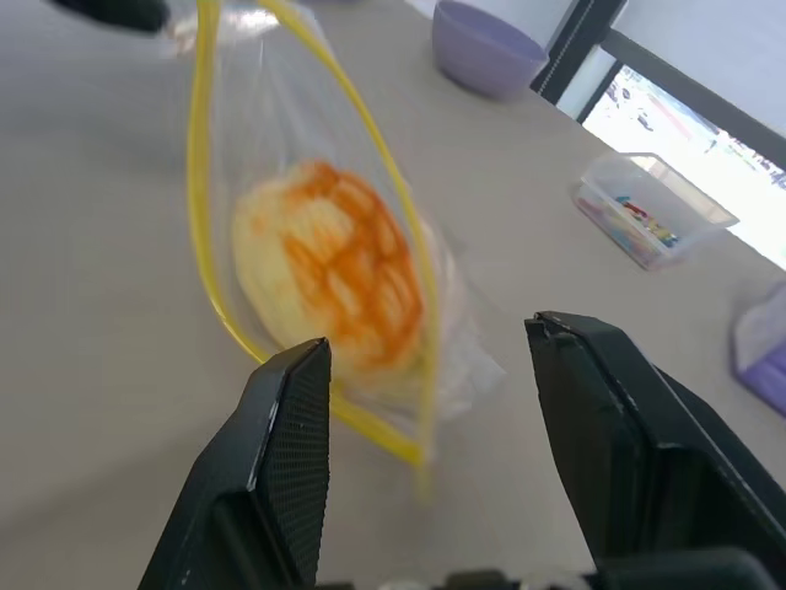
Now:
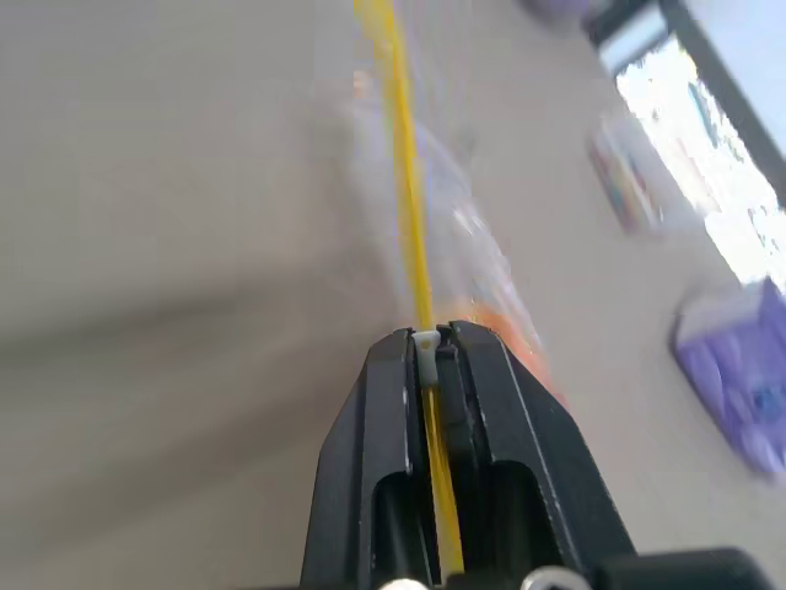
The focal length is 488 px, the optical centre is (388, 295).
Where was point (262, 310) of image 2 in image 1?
hidden
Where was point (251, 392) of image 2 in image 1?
out of view
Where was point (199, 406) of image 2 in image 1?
out of view
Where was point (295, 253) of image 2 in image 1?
hidden
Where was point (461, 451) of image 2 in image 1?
on the gripper
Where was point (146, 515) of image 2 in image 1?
out of view
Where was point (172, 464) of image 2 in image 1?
out of view
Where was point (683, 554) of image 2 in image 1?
on the gripper
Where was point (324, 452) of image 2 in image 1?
on the gripper
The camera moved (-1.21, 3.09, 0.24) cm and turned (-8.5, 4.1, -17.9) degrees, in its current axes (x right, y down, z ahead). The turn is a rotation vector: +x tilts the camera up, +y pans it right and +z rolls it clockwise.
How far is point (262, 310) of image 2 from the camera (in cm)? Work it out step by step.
Same point in image 1: hidden, so can't triangulate
Estimated depth ~ 14.7 cm
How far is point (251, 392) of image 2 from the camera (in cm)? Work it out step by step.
Same point in image 1: out of view, so can't triangulate
Estimated depth ~ 13.4 cm
